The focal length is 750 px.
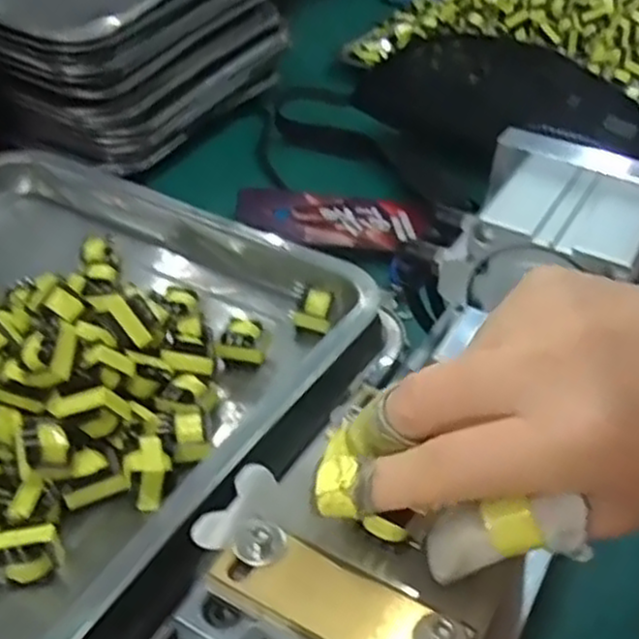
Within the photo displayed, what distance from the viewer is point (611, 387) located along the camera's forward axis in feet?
0.582

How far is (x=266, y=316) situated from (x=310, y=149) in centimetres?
28.3

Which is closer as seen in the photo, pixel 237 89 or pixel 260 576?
pixel 260 576

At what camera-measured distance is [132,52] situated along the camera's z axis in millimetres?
579

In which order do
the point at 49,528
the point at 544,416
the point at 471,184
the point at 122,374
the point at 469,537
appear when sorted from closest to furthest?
the point at 544,416, the point at 469,537, the point at 49,528, the point at 122,374, the point at 471,184

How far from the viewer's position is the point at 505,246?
13.69 inches

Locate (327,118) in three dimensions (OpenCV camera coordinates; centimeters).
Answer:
(0.7, -17.5, 66.3)

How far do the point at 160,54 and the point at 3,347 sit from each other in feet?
1.201

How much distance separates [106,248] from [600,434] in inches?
12.77

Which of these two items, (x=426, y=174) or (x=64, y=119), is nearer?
(x=64, y=119)

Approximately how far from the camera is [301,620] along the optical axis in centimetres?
21.1

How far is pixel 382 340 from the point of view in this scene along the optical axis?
1.461 ft

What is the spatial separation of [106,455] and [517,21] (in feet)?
2.259

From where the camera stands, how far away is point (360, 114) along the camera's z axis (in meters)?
0.670

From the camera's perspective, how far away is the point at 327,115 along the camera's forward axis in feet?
2.179

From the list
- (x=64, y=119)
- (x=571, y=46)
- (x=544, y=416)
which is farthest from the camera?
(x=571, y=46)

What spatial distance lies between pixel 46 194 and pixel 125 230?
2.70 inches

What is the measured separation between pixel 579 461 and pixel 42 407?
23.3 cm

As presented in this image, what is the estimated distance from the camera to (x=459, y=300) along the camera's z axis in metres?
0.373

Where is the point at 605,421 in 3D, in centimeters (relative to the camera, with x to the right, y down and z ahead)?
(6.8, 2.4, 17.8)

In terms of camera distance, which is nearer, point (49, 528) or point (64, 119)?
point (49, 528)

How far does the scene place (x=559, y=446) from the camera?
0.184 metres

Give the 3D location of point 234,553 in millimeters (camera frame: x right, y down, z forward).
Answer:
(-26, 71, 225)
